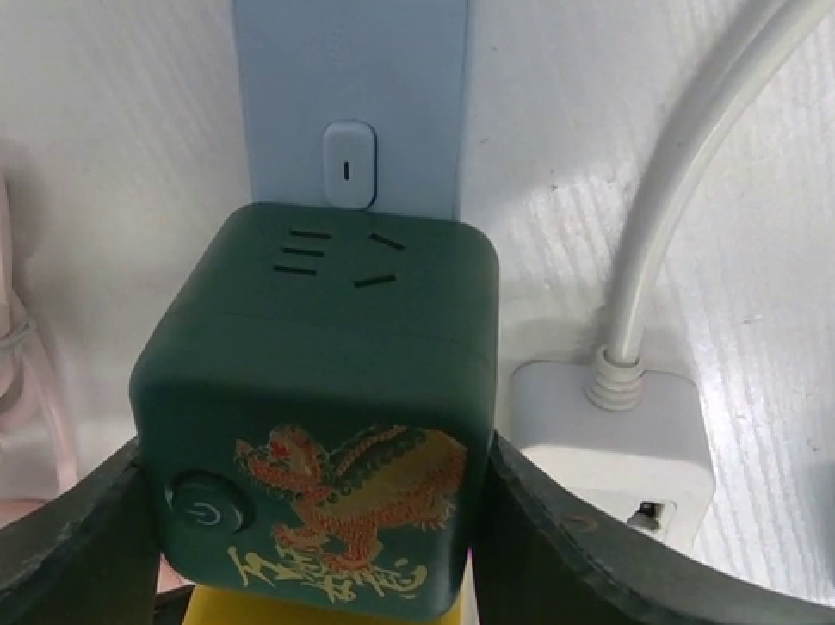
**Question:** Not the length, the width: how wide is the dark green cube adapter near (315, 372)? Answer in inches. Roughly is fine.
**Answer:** about 2 in

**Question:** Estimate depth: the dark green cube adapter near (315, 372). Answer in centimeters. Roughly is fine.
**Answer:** about 11 cm

